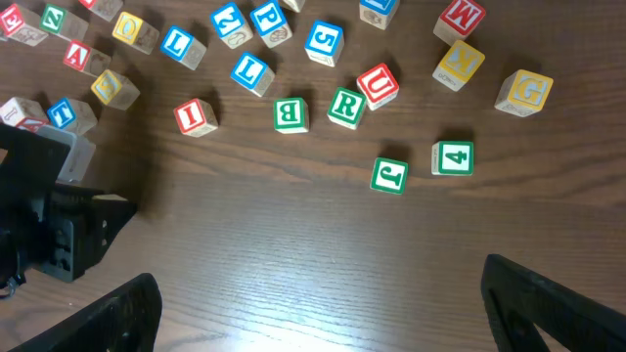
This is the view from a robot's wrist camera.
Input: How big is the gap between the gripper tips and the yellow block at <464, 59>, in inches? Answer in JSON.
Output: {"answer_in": 10.8}
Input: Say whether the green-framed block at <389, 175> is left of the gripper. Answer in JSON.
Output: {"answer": false}
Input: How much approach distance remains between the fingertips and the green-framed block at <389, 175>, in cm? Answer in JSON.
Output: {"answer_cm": 19.8}
